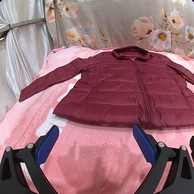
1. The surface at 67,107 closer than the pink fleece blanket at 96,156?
nope
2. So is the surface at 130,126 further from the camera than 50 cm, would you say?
nope
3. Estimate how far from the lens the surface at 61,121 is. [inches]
The depth is 9.9 in.
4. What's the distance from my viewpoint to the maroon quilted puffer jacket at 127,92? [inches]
That's 10.7 in.
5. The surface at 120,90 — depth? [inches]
About 11.3 in.
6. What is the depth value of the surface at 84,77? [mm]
Close to 396 mm.
